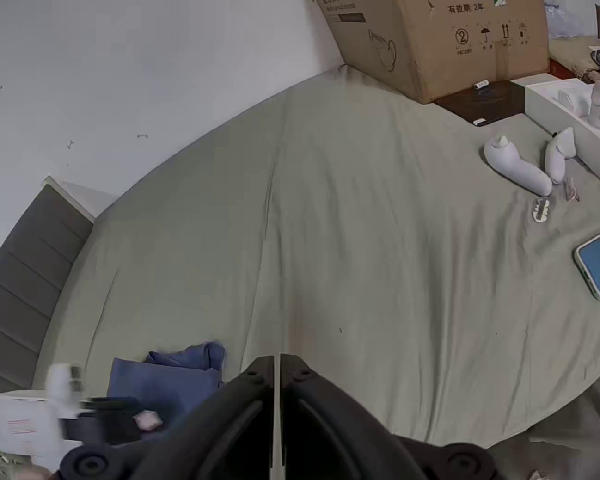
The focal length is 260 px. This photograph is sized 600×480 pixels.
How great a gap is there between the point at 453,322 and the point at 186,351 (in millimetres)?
364

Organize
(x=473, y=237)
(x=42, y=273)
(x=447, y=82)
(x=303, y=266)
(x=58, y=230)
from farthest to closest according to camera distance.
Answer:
(x=58, y=230) > (x=42, y=273) > (x=447, y=82) > (x=303, y=266) > (x=473, y=237)

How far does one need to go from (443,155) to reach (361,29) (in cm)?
50.8

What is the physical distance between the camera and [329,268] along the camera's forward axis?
0.354 m

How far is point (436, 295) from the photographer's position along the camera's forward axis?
27.4cm

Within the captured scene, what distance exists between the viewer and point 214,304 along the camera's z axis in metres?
0.396

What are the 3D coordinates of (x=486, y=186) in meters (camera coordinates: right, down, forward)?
(0.282, -0.082, 0.331)

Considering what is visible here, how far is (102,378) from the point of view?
389 millimetres

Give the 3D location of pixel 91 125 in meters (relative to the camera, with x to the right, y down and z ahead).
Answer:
(-0.929, -0.540, 0.864)

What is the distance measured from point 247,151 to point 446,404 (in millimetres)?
714

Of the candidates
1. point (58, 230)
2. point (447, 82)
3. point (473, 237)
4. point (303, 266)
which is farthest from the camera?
point (58, 230)

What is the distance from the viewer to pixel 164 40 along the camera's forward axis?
73.5 cm

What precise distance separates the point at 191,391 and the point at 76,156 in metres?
1.301

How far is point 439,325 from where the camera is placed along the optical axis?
0.826ft

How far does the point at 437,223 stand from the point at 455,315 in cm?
13.2

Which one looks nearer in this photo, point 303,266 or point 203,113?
point 303,266

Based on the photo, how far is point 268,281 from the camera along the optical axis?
0.382 metres

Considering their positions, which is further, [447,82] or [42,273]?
[42,273]

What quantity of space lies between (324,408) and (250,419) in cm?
2.3

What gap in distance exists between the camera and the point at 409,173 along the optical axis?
0.406 metres

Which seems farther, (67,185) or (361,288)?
(67,185)

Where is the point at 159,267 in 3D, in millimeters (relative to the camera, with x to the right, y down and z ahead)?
(-314, 61, 530)

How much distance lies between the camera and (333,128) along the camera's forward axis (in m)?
0.594
